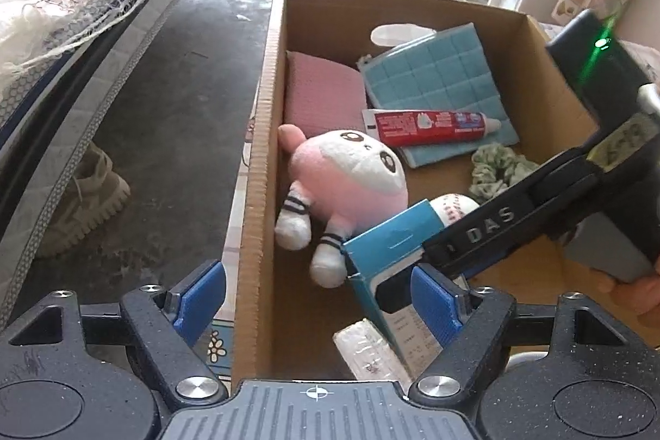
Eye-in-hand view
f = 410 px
To grasp the toothpaste tube seen at x=397, y=128, what opening width is needed, in centimeters? Digits only.
3.2
How far from the camera would you say the cardboard box seen at x=288, y=319 is, in centimeters? Digits only.
27.1
Guess how far the toothpaste tube seen at x=397, y=128 is from the lens. Give it in centimeters. Digits only.
36.8
Find the distance between the cardboard box seen at x=288, y=319 and the toothpaste tube seen at x=397, y=128. Give it in centimeters. Digits only.
19.6
